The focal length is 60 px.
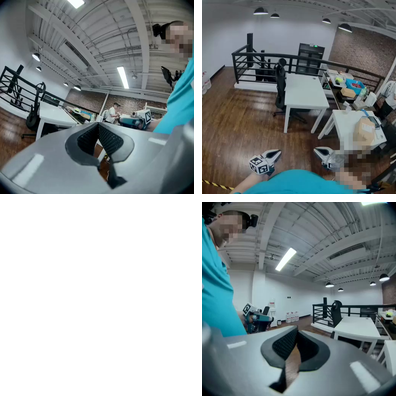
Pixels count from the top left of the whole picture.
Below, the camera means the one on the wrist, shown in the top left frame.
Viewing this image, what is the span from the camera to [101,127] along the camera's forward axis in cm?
9.7

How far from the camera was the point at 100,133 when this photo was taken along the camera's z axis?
0.10 metres

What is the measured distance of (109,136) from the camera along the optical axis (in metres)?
0.08

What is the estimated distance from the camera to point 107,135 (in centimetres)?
8.1

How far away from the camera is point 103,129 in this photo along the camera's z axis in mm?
92

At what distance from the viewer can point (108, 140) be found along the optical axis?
0.254ft

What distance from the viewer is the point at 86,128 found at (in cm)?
8.5
